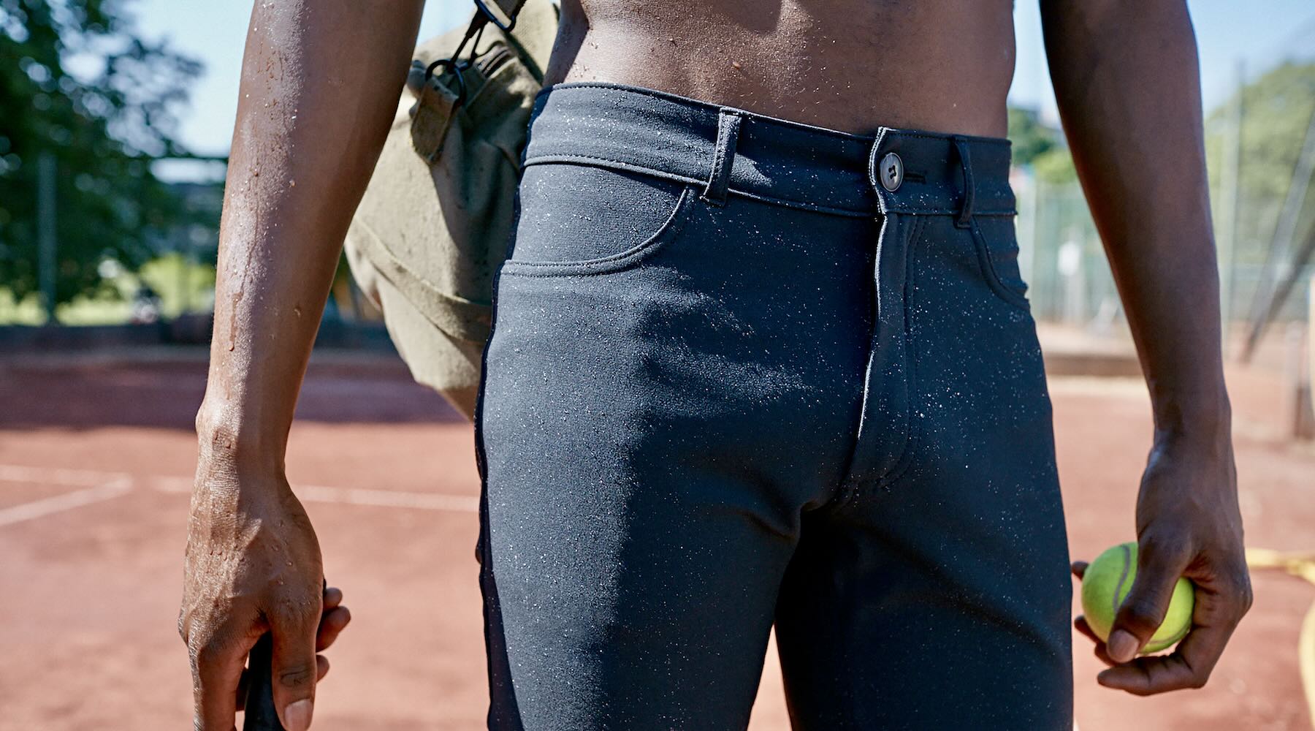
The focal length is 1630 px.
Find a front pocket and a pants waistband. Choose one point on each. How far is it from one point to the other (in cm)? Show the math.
Front pocket: at (592, 220), depth ≈ 95.6 cm
Pants waistband: at (769, 154), depth ≈ 97.1 cm
Gap in the image plane ≈ 11.3 cm
Depth gap = 97.1 − 95.6 = 1.5 cm
Distance = √(gap in the image plane² + depth gap²) = √(11.3² + 1.5²) = 11.4 cm
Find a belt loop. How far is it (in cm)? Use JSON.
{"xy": [722, 156], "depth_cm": 95.5}
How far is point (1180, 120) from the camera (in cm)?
116.7
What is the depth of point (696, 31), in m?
0.992
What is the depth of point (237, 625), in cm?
95.4
